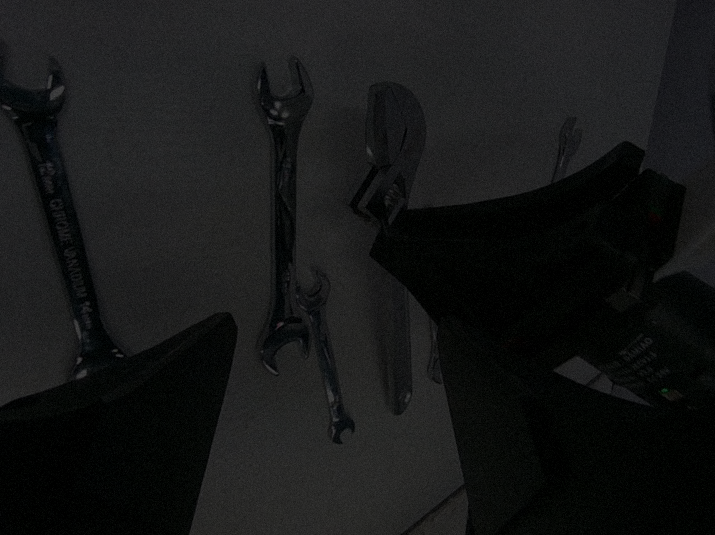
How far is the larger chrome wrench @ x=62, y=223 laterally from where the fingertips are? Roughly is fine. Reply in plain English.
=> Approximately 11 centimetres to the left.
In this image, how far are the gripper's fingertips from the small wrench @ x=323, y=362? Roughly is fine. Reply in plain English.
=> 14 centimetres away.
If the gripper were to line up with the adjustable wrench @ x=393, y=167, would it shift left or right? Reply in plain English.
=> right
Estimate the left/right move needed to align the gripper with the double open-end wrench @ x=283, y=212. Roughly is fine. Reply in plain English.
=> Looks like 3 centimetres to the left.
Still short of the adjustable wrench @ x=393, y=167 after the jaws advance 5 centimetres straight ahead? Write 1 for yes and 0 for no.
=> 1
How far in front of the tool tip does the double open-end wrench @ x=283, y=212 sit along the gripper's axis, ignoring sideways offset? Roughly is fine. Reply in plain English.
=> That'd be 9 centimetres.
